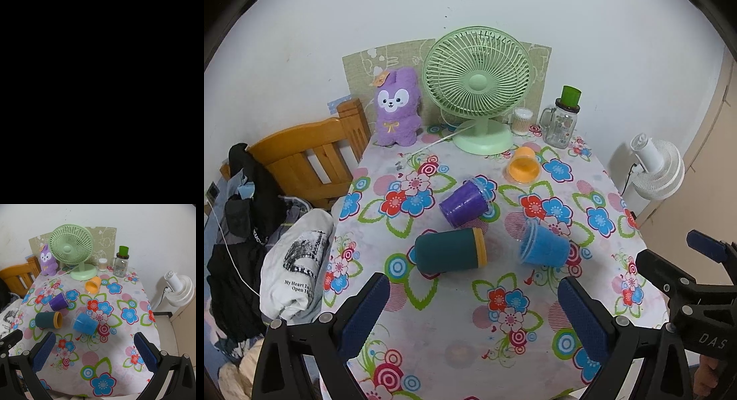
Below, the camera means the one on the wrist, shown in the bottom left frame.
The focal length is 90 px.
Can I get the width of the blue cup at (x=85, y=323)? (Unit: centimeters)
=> 7.6 centimeters
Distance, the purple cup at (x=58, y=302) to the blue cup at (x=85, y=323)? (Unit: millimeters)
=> 151 millimeters
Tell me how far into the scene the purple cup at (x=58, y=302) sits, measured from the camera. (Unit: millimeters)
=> 368 millimeters
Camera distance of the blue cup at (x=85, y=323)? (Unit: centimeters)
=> 30.5 centimeters
